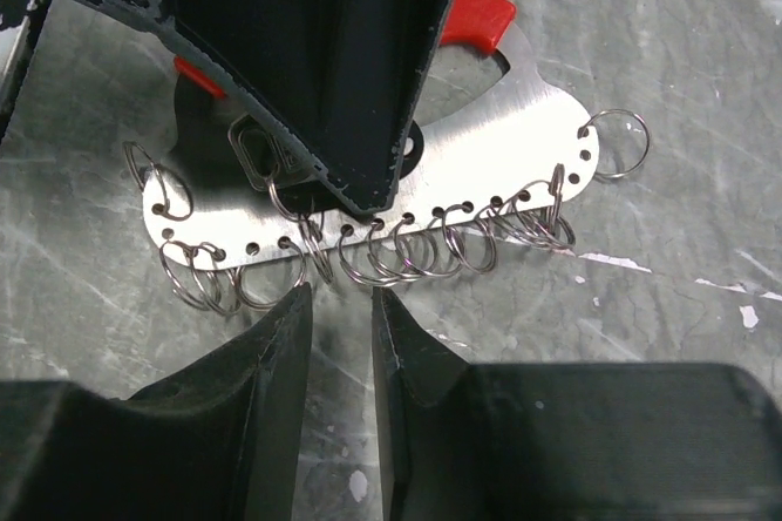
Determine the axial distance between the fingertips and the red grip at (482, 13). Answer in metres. About 0.093 metres
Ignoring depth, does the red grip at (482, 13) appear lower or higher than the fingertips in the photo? Higher
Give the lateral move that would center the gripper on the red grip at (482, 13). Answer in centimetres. 4.8 centimetres right
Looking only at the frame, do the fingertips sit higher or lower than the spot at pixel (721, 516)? Higher
